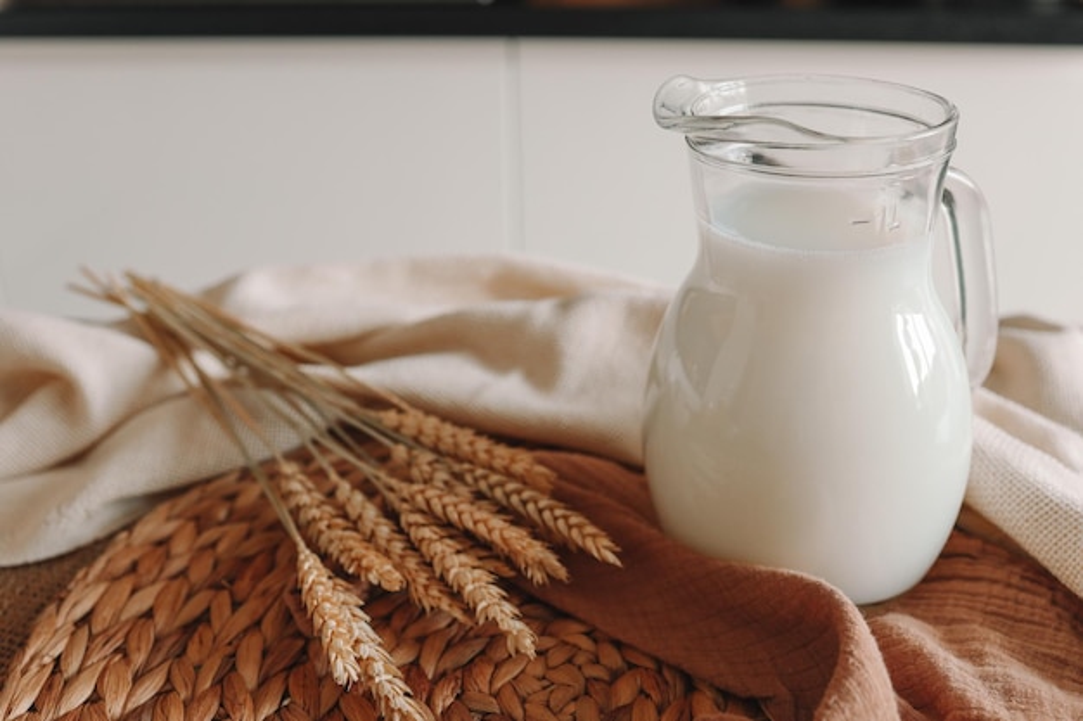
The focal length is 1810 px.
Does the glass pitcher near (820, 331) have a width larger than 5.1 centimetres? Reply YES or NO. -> YES
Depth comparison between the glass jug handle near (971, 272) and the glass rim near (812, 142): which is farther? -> the glass jug handle
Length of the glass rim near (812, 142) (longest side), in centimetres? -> ~11.7 centimetres
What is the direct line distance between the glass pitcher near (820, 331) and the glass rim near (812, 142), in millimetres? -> ~74 millimetres
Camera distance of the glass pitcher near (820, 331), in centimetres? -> ~68.3 centimetres
